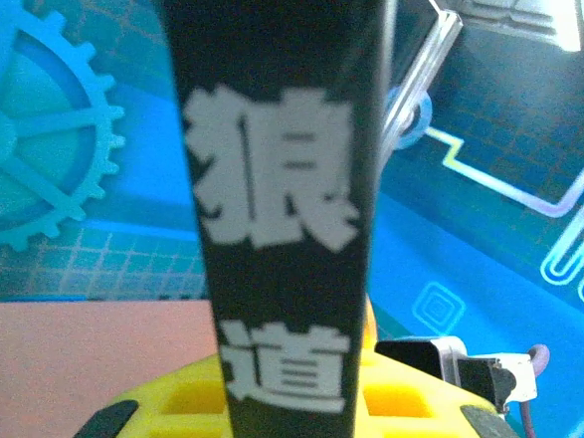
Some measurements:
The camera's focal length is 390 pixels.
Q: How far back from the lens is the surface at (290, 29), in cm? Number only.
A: 3.2
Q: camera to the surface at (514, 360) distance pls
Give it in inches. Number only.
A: 7.3
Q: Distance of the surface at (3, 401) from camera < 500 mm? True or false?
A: true
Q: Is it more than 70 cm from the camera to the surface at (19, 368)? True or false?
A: false
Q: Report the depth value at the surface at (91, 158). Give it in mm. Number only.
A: 457
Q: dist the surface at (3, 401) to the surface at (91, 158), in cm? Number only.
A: 29.1
